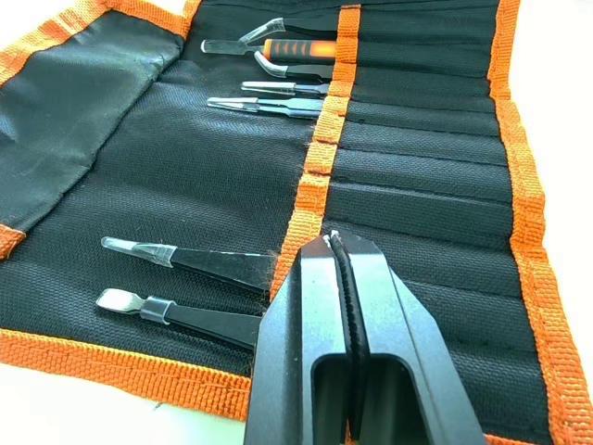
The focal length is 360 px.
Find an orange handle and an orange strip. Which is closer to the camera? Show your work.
Orange handle: at (309, 51), depth ≈ 16.7 cm
Orange strip: at (569, 405), depth ≈ 7.9 cm
Compare the depths: 7.9 < 16.7
Answer: orange strip
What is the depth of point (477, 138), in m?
0.13
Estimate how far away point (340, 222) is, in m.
0.12
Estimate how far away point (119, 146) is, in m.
0.14
